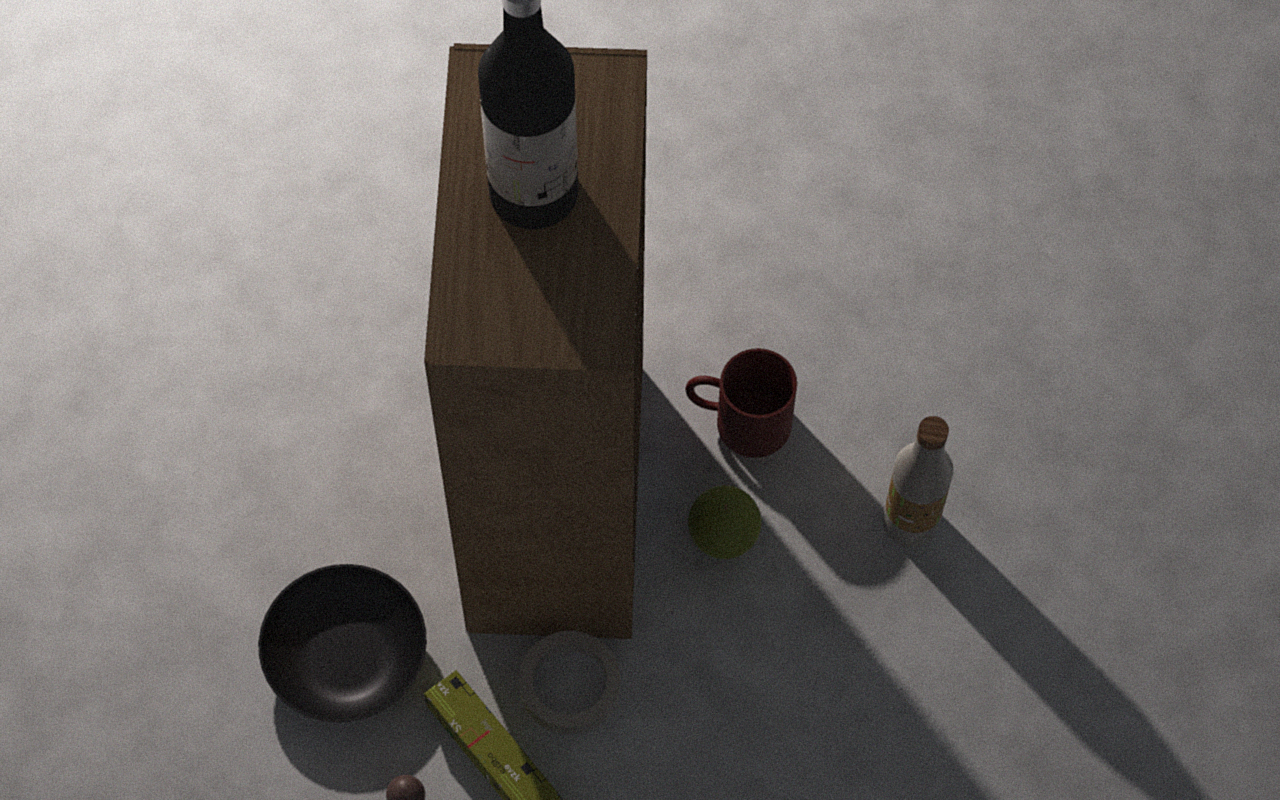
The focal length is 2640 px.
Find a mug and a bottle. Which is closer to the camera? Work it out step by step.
Mug: pixel (752, 401), depth: about 284.8 cm
Bottle: pixel (529, 120), depth: about 206.6 cm
Compare the depths: 206.6 < 284.8
Closer: bottle
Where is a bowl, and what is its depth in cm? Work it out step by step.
Location: (342, 643)
Edges: (258, 643), (426, 643)
Size in the image = 426 - 258 = 168 px
Physical size: about 17.2 cm
Depth = focal length * physical size / size in the image = 2640 * 17.2 / 168 = 270.3 cm
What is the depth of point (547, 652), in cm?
270.8
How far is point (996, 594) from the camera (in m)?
2.758
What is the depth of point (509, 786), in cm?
262.3
